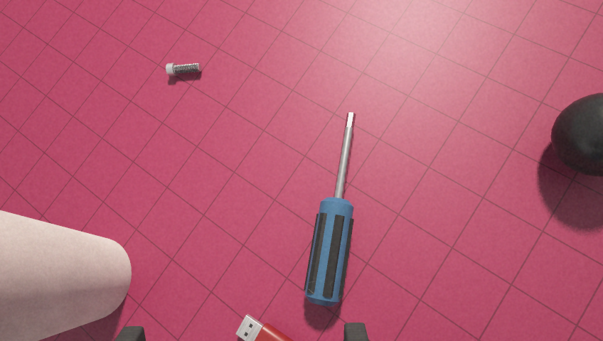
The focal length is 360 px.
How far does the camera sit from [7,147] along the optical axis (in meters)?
0.281

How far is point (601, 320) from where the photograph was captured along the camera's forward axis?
0.183 meters

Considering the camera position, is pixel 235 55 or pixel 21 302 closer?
pixel 21 302

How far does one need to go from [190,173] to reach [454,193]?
16.9 cm

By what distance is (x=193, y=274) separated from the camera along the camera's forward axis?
0.228 metres

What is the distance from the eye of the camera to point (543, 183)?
0.670ft

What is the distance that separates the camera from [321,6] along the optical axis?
261 mm

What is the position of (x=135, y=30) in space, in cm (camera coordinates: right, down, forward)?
(-13.1, -11.1, 28.7)

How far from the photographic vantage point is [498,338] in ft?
0.622

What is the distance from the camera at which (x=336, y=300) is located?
0.194 m

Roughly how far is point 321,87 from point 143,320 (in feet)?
0.617

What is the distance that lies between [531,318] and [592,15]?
0.186 m

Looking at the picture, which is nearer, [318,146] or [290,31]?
[318,146]

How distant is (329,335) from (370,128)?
126 millimetres

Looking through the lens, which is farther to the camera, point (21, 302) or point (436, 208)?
point (436, 208)

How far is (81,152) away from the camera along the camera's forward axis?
0.267m

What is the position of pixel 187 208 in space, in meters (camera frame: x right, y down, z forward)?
(-0.076, 0.025, 0.240)
